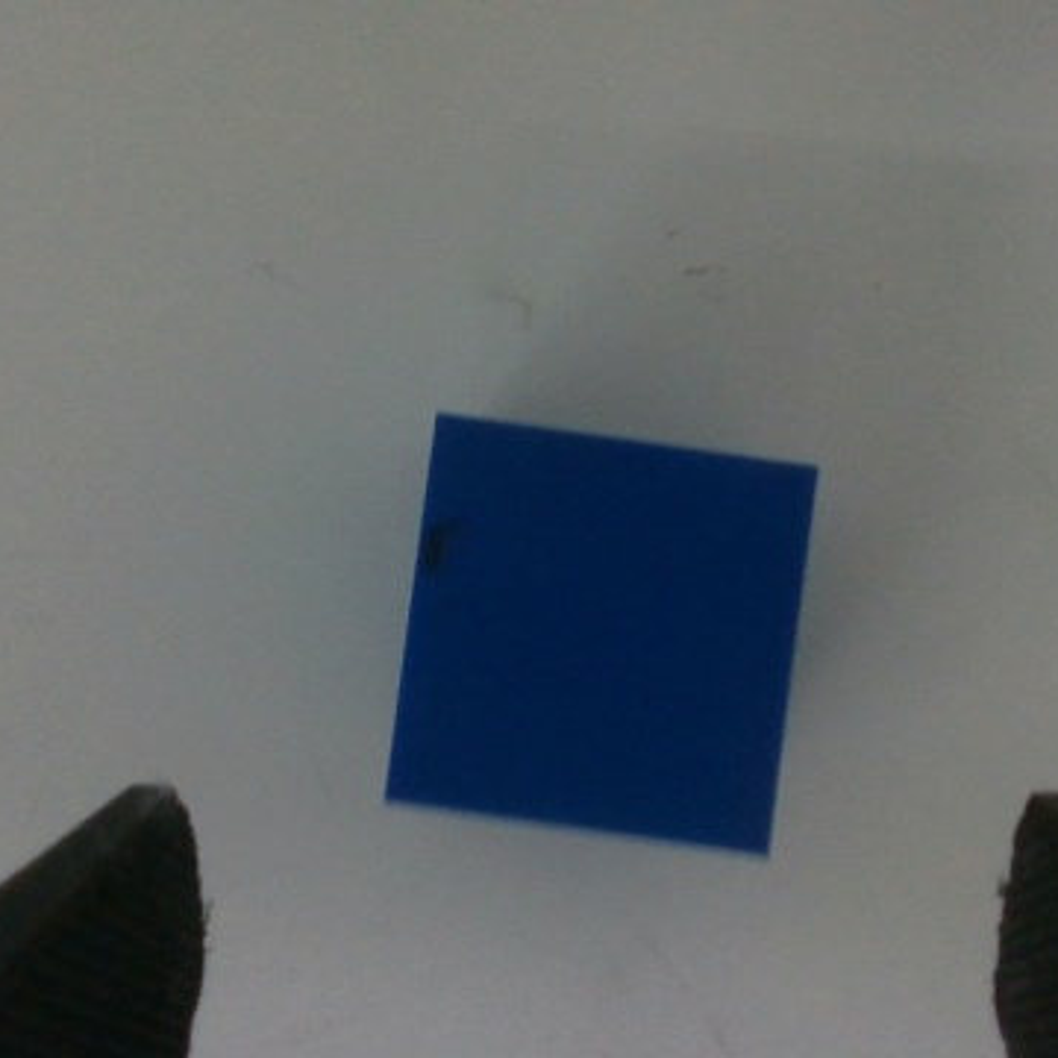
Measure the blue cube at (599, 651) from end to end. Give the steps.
True size ≈ 5.0 cm
Edges: (575, 824), (629, 443)
Size in the image = √((629 - 575)² + (824 - 443)²) = 385 px
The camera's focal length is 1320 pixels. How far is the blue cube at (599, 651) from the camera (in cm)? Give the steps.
Depth = focal length · true size / size in the image = 1320 · 5.0 / 385 = 17.1 cm
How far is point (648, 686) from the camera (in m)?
0.170
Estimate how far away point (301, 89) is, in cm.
22.7
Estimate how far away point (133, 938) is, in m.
0.101
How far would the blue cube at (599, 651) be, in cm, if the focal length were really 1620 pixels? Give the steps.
Depth = focal length · true size / size in the image = 1620 · 5.0 / 385 = 21.0 cm
